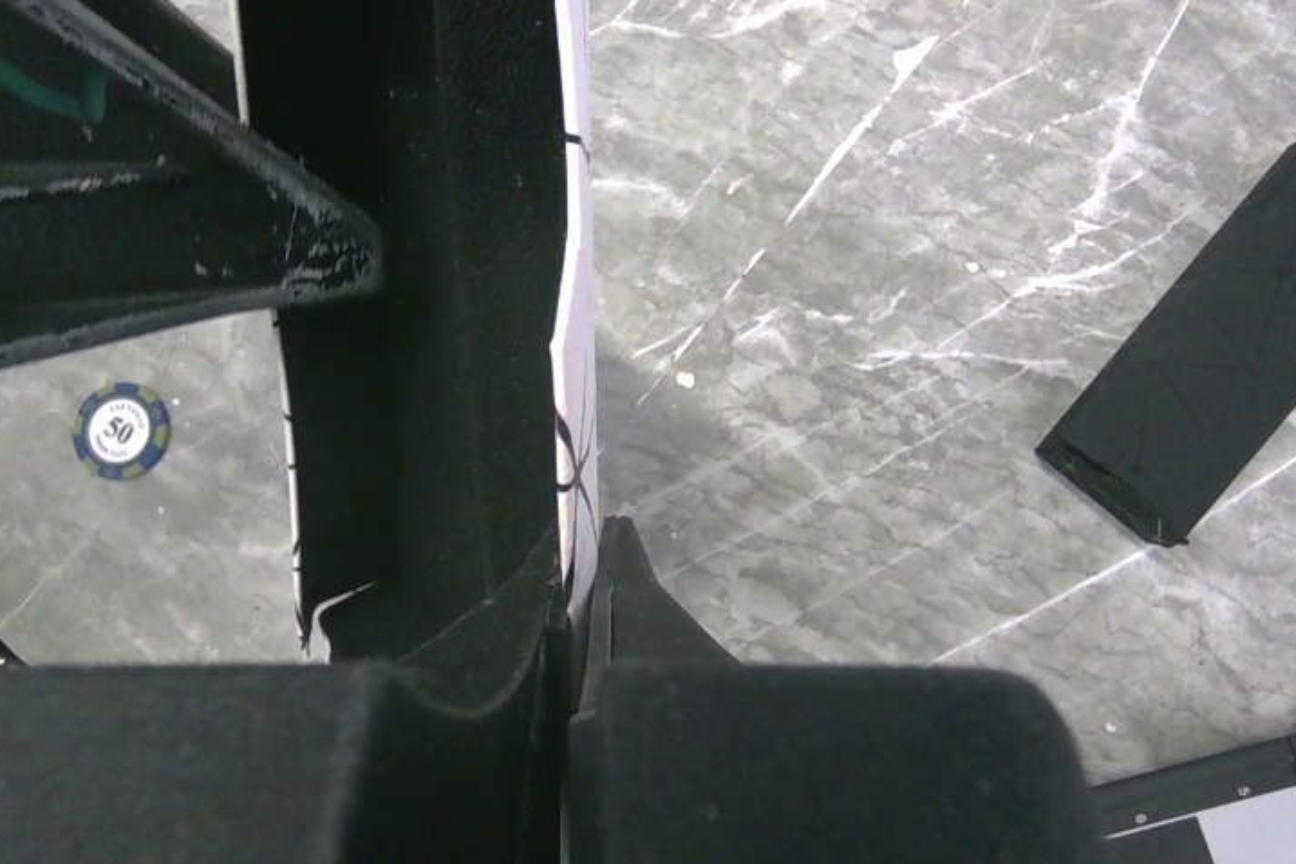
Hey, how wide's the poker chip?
41 mm.
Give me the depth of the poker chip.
318 mm.
